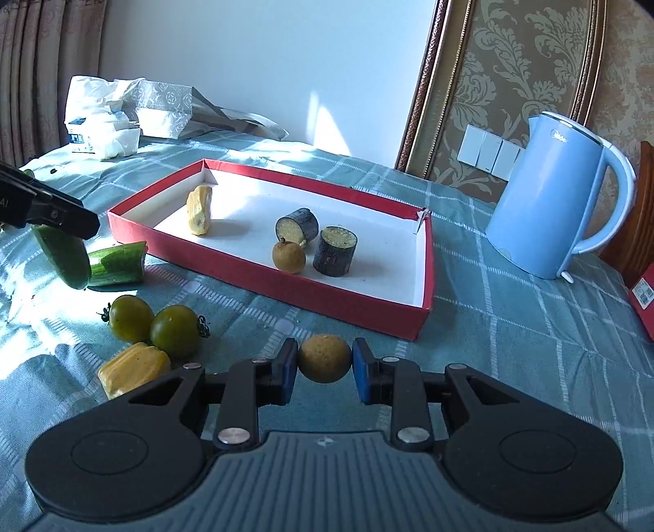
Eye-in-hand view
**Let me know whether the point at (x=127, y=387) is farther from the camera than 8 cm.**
Yes.

